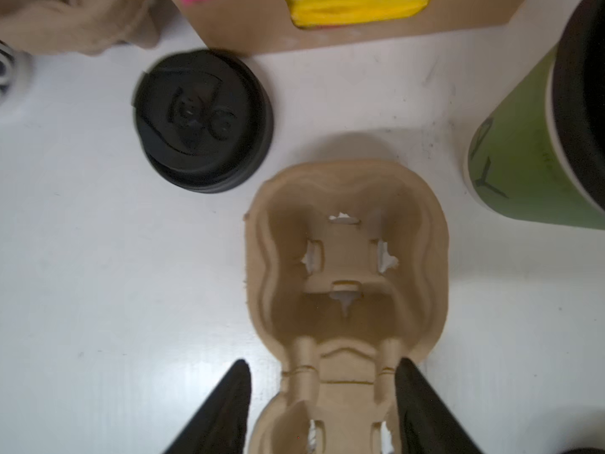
(1) if the hand moves 4.9 inches straight ahead, does it still fall short of the takeout coffee
(yes/no)
Solution: No.
(2) if the hand moves 3.6 inches straight ahead, does it still fall short of the cardboard napkin box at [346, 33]
(yes/no)
Solution: Yes.
(3) if the hand moves 6 inches straight ahead, does it still fall short of the pulp cup carrier
(yes/no)
Solution: No.
(4) if the hand moves 8.2 inches straight ahead, does it still fall short of the loose black lid
(yes/no)
Solution: No.
(5) What's the planar correction from the current tool axis to the cardboard napkin box? Answer in a sentence.
Solution: Move the gripper 0.7 inches to the right and 4.0 inches up.
(6) For the gripper to line up with the loose black lid, what vertical move in the gripper frame is needed? Tell me briefly.
Solution: Should be 2.2 inches up.
